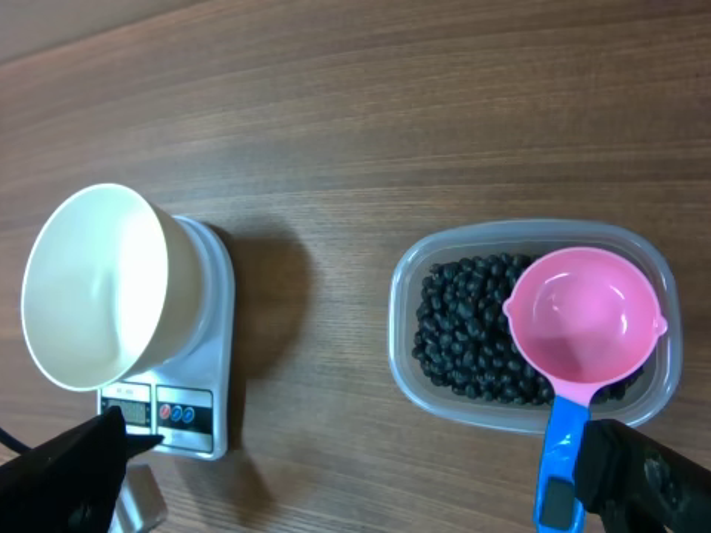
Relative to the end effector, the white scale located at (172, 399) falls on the left.
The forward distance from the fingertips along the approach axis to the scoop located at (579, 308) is 17 centimeters.
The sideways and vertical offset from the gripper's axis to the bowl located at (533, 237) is 10 centimeters to the right and 3 centimeters down.
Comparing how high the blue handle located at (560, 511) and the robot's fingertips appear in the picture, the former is lower.
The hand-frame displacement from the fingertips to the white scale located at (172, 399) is 17 centimeters to the left, 22 centimeters down and 27 centimeters forward.
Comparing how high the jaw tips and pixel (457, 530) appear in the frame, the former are higher.
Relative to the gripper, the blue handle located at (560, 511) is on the right.
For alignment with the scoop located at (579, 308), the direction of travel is right.
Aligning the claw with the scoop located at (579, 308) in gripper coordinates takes 13 centimeters to the right and 7 centimeters down.
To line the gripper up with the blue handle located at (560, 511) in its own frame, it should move 11 centimeters to the right and 15 centimeters down.
